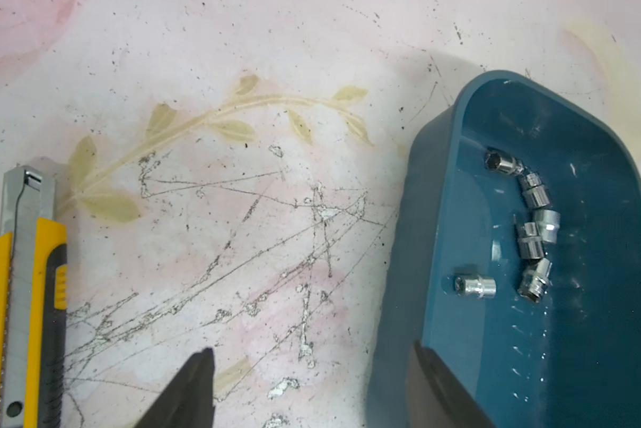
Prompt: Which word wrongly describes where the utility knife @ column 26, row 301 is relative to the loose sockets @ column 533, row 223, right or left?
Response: right

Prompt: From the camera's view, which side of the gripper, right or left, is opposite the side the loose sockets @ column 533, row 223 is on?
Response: left

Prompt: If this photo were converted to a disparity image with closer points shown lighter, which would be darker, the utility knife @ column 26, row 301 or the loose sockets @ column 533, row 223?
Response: the loose sockets

